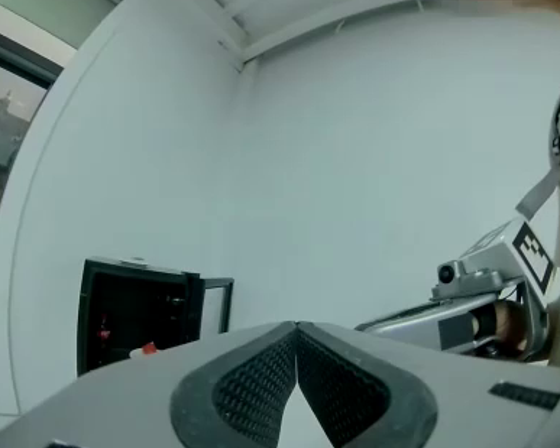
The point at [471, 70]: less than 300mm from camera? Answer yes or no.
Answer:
No
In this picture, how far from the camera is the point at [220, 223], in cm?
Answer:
127.3cm.
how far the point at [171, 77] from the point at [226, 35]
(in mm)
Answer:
Around 640mm, point to point.
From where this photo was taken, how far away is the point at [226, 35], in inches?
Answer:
Around 52.5in.
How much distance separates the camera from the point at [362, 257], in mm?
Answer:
It's about 828mm away.
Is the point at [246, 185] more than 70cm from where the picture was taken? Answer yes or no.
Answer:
Yes
